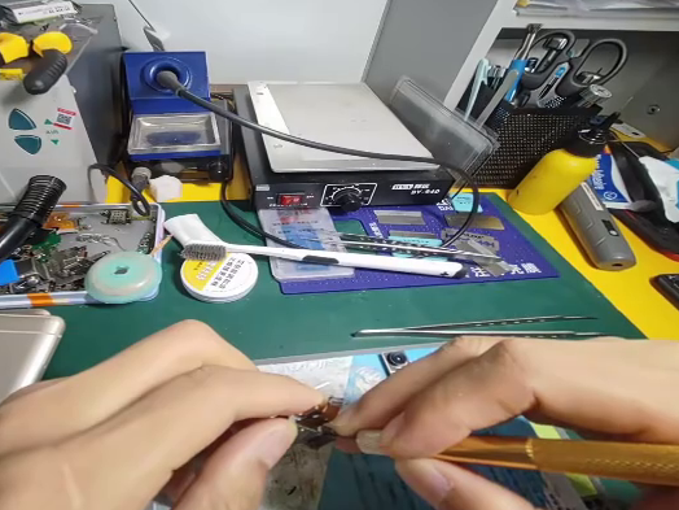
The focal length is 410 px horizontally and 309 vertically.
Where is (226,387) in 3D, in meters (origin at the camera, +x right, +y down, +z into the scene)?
(-0.030, 0.044, 0.113)

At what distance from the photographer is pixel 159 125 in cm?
31.0

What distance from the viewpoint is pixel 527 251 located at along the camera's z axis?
1.145 feet

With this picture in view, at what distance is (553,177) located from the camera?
35.4 cm

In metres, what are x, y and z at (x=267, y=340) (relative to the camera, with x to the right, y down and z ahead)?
(-0.044, 0.064, 0.253)

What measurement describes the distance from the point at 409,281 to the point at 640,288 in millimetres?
165

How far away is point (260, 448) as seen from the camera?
12.6 cm

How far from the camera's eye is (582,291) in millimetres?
332

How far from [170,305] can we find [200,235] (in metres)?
0.067

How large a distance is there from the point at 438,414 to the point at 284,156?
23.4 cm

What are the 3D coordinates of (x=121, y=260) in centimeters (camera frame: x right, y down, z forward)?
(-13.2, 0.6, 23.8)

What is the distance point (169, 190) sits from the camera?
1.023 feet

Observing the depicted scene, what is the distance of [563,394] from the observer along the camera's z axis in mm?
109

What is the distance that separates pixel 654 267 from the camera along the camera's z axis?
1.200 feet

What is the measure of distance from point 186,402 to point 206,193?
0.264 m

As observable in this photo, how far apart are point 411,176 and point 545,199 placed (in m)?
0.121

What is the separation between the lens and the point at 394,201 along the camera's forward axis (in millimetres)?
356
